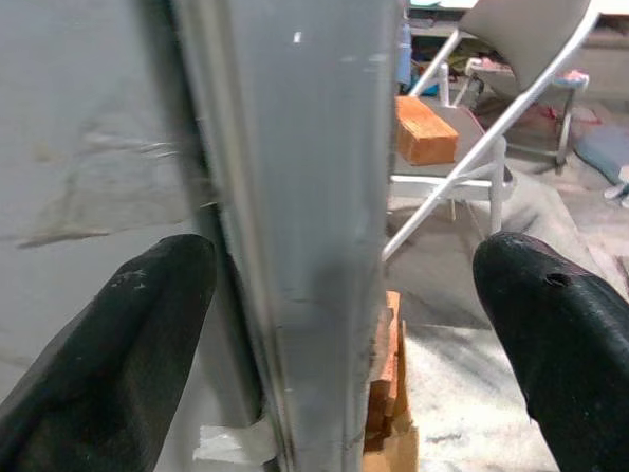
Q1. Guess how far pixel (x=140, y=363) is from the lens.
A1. 6.4 cm

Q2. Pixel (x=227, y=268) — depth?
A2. 11.8 cm

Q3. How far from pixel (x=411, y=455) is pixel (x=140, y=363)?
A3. 80.3 cm

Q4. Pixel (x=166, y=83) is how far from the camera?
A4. 8.7 cm

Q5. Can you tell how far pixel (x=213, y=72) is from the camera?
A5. 8.1 cm

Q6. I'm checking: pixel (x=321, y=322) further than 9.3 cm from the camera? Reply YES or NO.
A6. YES

